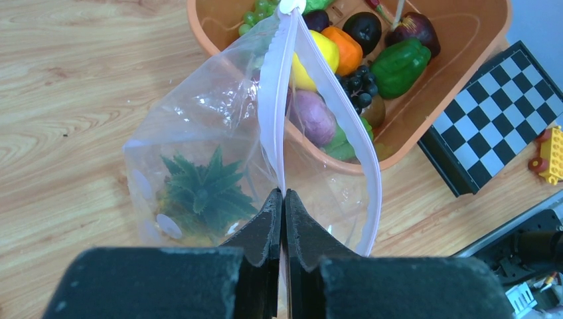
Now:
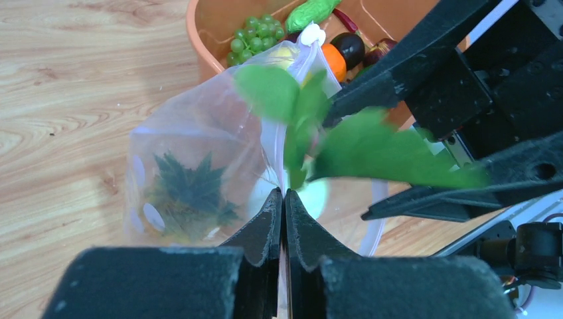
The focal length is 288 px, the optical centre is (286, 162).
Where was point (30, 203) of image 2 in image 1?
[49, 205]
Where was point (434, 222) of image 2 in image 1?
[466, 212]
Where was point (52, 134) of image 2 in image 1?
[65, 135]
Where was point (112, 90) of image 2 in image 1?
[122, 86]
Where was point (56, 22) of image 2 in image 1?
[63, 18]
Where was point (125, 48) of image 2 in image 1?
[132, 41]
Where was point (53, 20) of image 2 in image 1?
[59, 16]
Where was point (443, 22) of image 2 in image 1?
moved
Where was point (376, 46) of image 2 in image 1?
[400, 22]
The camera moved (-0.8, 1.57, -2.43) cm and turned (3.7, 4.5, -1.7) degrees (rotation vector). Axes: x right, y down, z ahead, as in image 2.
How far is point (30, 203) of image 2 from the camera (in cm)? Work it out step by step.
In image 1: (49, 205)
Lens distortion: small
Without the rotation = (49, 205) rotated by (-3.7, -4.5, 1.7) degrees = (4, 220)
Disparity in x = 4 - 30 = -26 px
Pixels from centre = 4 - 286 = -282 px
Depth = (focal length × move right - pixels from centre × move ahead) / disparity = (288 × (-0.8) - (-282) × (-2.43)) / (-26) = (-230.4 - 685.26) / (-26) = -915.66 / (-26) = 35.2 cm
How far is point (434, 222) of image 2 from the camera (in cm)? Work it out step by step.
In image 1: (466, 212)
Lens distortion: small
Without the rotation = (466, 212) rotated by (-3.7, -4.5, 1.7) degrees = (436, 234)
Disparity in y = 234 - 222 = 12 px
Pixels from centre = 234 - 162 = 72 px
Depth = (focal length × move down - pixels from centre × move ahead) / disparity = (288 × 1.57 - 72 × (-2.43)) / 12 = (452.16 - (-174.96)) / 12 = 627.12 / 12 = 52.3 cm
